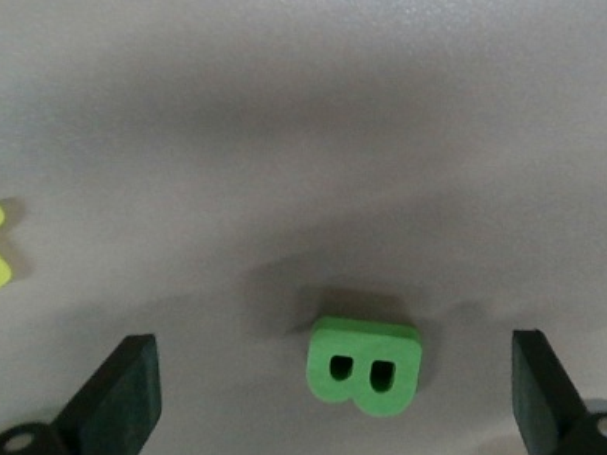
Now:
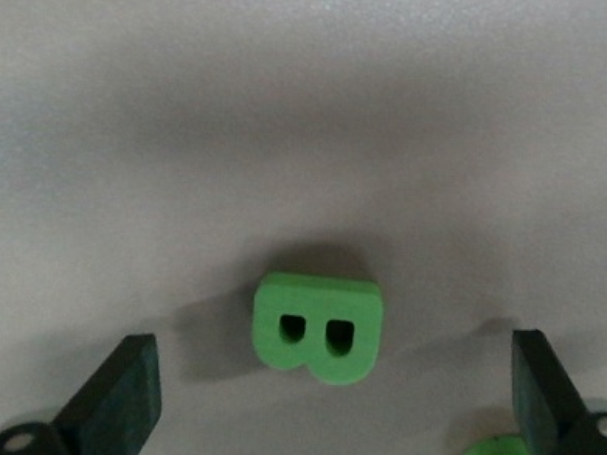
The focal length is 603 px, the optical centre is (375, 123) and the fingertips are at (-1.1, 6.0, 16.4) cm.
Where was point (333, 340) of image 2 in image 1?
[377, 377]
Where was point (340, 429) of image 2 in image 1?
[379, 453]
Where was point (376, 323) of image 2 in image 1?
[415, 364]
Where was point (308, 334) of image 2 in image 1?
[355, 373]
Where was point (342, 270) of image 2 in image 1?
[379, 305]
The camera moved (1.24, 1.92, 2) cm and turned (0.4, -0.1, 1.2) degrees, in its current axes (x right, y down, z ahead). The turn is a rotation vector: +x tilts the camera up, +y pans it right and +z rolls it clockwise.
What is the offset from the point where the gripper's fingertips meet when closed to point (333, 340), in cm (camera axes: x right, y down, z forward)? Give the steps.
In image 1: (377, 377)
Lens distortion: small
With the camera's turn undone = (377, 377) rotated by (-0.4, 0.1, -1.2) degrees = (383, 382)
Parallax in x = 383 - 333 = 50 px
Pixels from centre = 383 - 375 = 8 px
Depth = (focal length * move right - pixels from centre * move ahead) / parallax = (603 * 1.24 - 8 * 2) / 50 = (747.72 - 16) / 50 = 731.72 / 50 = 14.6 cm
Right of the camera = (x - centre x) * depth / focal length = (333 - 375) * 14.6 / 603 = -1.0 cm
Down from the camera = (y - centre y) * depth / focal length = (340 - 123) * 14.6 / 603 = 5.3 cm
From the fingertips = (right, down, depth) - fingertips = (-1.0, 5.3, 14.6) - (-1.1, 6.0, 16.4) = (0.1, -0.7, -1.8) cm
Would closing now pinch that exact spot? yes
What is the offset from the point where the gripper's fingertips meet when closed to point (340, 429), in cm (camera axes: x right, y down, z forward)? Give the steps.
In image 1: (379, 453)
Lens distortion: small
With the camera's turn undone = (379, 453) rotated by (-0.4, 0.1, -1.2) degrees = (387, 458)
Parallax in x = 387 - 340 = 47 px
Pixels from centre = 387 - 375 = 12 px
Depth = (focal length * move right - pixels from centre * move ahead) / parallax = (603 * 1.24 - 12 * 2) / 47 = (747.72 - 24) / 47 = 723.72 / 47 = 15.4 cm
Right of the camera = (x - centre x) * depth / focal length = (340 - 375) * 15.4 / 603 = -0.9 cm
Down from the camera = (y - centre y) * depth / focal length = (429 - 123) * 15.4 / 603 = 7.8 cm
From the fingertips = (right, down, depth) - fingertips = (-0.9, 7.8, 15.4) - (-1.1, 6.0, 16.4) = (0.2, 1.8, -1.0) cm
Would closing now pinch that exact spot? maybe
